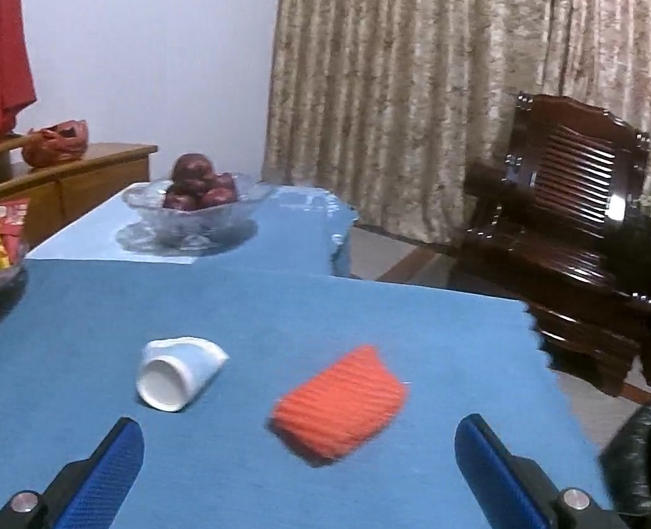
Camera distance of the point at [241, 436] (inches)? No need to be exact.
12
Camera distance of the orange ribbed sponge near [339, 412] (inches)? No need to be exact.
11
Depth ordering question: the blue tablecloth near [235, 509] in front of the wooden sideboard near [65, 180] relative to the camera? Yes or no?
yes
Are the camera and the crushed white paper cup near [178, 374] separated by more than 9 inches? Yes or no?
yes
